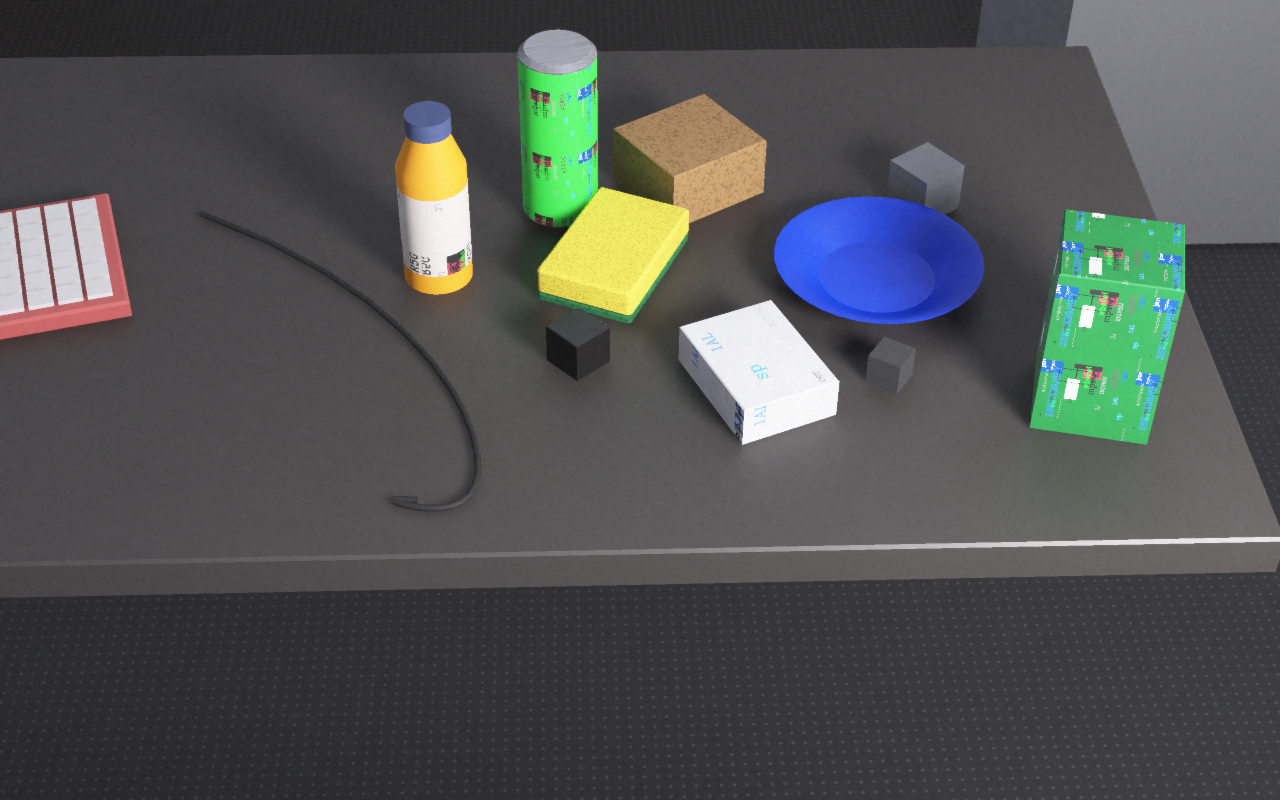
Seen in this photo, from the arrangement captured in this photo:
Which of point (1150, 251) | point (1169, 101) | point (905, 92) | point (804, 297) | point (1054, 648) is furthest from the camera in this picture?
point (1169, 101)

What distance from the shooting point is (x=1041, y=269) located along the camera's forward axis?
1340 mm

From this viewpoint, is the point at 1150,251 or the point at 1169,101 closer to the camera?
the point at 1150,251

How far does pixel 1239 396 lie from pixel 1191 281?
0.211 metres

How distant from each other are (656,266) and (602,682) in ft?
2.211

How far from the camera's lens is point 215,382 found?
1243 millimetres

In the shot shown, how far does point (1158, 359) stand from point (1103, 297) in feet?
0.185

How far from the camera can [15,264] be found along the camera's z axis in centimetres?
130.5

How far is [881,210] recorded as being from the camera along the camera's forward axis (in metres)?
1.363

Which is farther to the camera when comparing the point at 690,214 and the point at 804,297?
the point at 690,214

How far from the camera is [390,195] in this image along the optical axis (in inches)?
55.04

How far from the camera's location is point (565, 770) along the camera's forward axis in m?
1.795

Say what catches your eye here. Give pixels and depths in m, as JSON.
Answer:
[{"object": "cube", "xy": [578, 343], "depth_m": 1.230}]

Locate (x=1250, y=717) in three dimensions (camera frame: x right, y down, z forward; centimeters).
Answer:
(58.1, 30.2, 185.0)

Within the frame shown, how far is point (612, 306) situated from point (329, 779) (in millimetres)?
699

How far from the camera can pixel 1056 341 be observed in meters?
1.169

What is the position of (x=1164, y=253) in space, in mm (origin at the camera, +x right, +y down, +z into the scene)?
(311, -87, 1153)

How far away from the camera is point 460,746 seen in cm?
181.5
